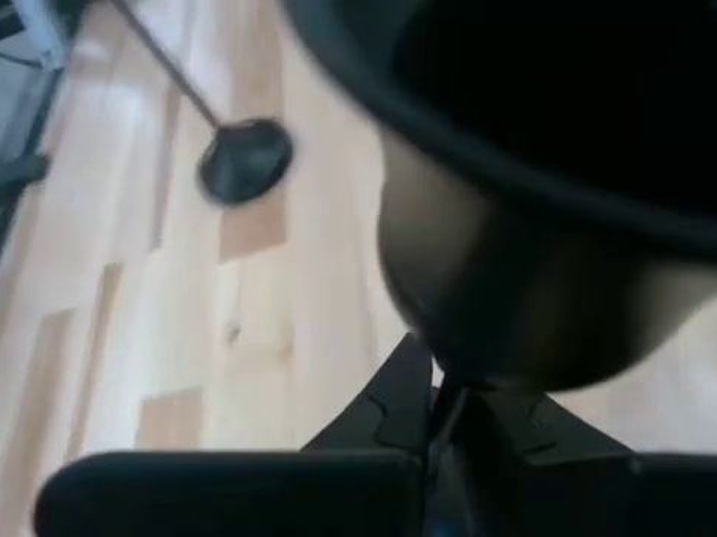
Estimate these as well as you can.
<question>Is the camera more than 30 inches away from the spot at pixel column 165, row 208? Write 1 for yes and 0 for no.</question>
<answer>0</answer>
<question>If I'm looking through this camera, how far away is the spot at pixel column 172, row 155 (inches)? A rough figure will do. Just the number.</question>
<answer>14</answer>
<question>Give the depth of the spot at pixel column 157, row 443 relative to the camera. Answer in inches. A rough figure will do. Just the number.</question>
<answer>10</answer>
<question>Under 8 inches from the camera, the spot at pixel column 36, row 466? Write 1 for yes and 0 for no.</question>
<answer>0</answer>
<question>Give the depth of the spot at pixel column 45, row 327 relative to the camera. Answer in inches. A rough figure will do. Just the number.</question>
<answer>13</answer>
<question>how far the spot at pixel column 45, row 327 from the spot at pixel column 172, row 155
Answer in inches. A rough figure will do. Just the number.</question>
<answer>6</answer>
